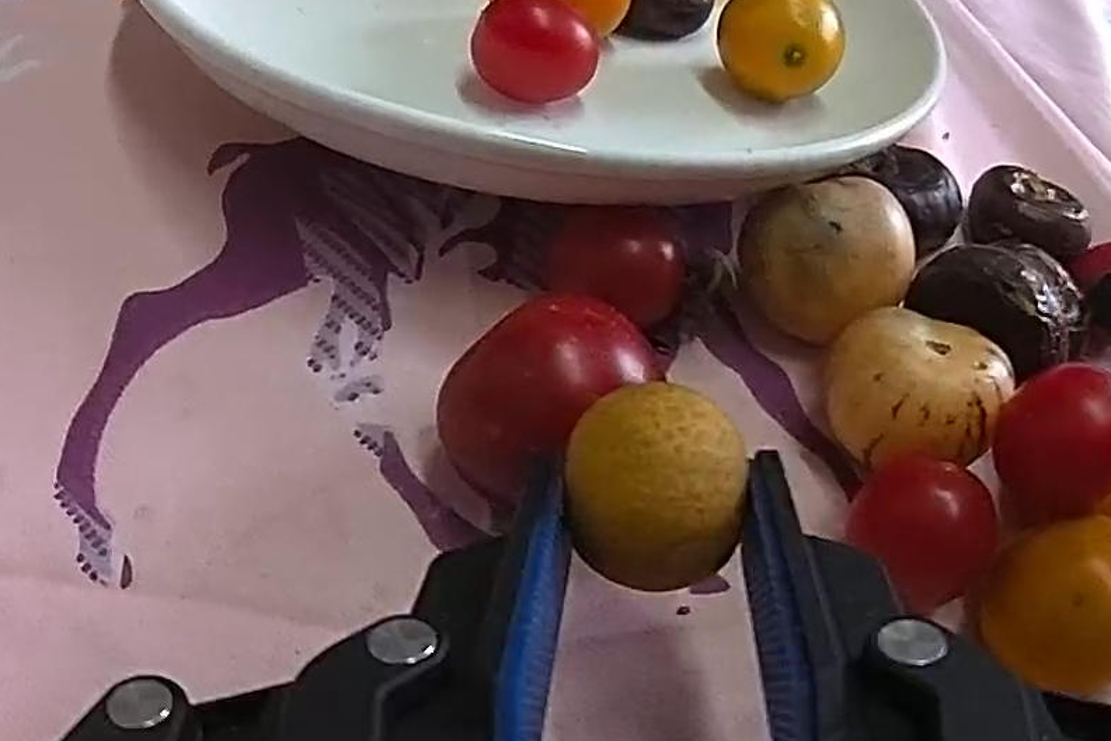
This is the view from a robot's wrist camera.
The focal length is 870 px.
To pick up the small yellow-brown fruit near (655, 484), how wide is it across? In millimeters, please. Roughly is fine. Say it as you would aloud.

twenty-four millimetres

